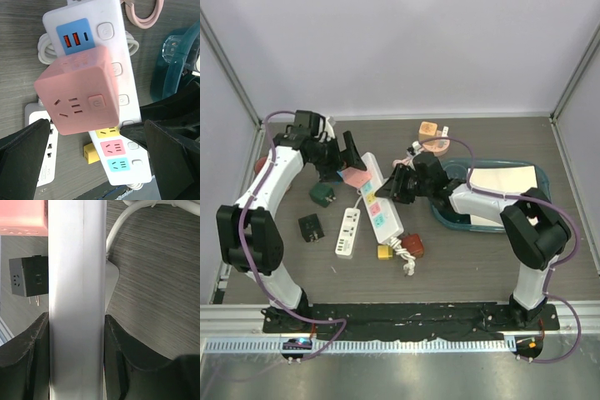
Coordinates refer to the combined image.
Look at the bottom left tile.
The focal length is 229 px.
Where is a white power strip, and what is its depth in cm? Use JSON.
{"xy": [76, 269], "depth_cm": 11.4}
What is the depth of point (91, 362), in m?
0.123
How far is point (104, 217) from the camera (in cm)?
11.3
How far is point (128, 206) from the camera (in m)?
0.229
